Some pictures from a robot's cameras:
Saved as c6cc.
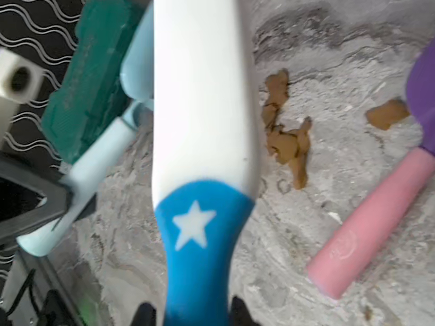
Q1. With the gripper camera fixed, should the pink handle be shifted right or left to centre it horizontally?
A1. left

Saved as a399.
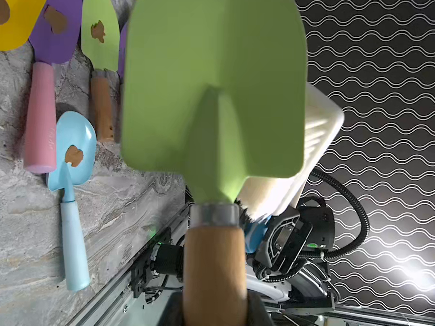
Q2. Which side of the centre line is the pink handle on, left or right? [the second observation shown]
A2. left

